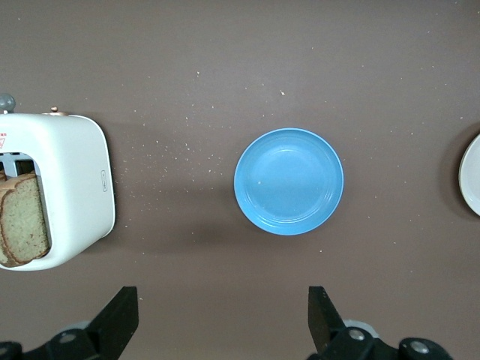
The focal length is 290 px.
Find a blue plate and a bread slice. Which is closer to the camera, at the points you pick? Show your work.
Blue plate: pixel (289, 172), depth ~ 54.1 cm
Bread slice: pixel (24, 239), depth ~ 36.3 cm
Compare the depths: 36.3 < 54.1
Closer: bread slice
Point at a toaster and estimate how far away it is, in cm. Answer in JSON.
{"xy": [57, 145], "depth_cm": 39.4}
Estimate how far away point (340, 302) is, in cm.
59.6
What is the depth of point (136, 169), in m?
0.549
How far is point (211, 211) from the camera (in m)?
0.563
